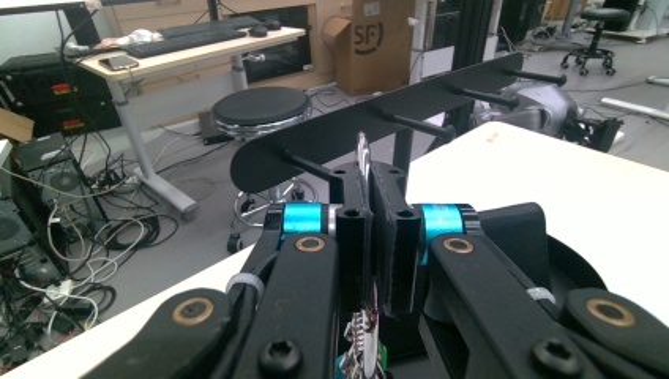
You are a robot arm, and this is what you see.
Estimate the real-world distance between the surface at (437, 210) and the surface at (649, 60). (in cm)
They're about 403.7 centimetres apart.
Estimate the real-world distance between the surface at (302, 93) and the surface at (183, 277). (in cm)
They're about 75.2 centimetres apart.
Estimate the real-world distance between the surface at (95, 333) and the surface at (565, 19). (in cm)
They're about 443.6 centimetres apart.
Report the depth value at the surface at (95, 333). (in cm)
30.7 centimetres or so.
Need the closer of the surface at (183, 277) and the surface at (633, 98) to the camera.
The surface at (183, 277).
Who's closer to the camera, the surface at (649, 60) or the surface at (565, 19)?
The surface at (649, 60).
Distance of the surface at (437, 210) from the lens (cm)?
8.7 centimetres or so.
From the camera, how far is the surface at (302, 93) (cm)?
112.1 centimetres or so.
